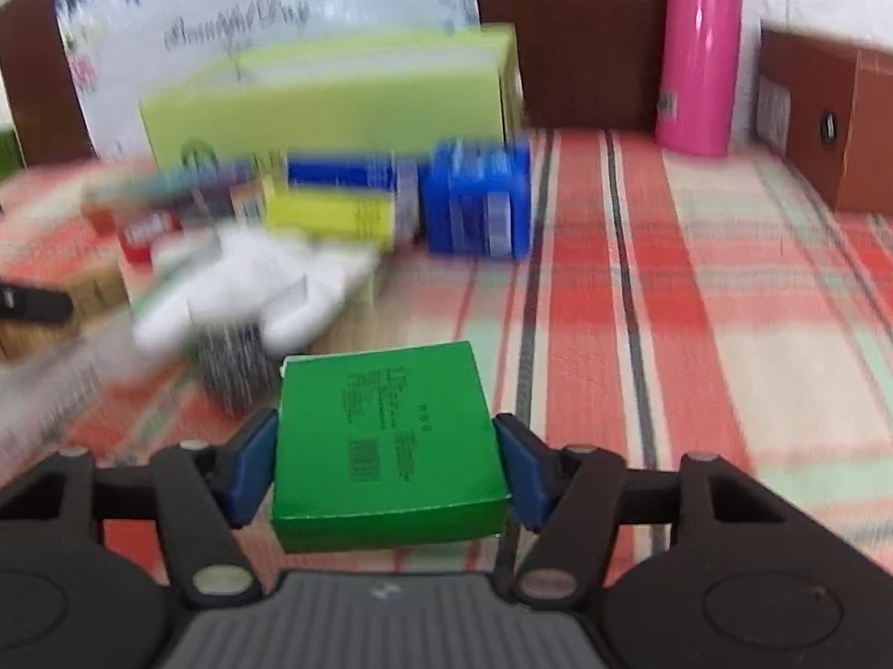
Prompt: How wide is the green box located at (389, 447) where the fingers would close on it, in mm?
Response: I'd estimate 51 mm.

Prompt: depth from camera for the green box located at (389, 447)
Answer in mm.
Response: 126 mm or so.

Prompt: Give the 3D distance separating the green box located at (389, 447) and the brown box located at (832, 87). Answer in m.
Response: Best guess: 0.377 m.

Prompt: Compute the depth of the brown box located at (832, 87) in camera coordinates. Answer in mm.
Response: It's roughly 267 mm from the lens.

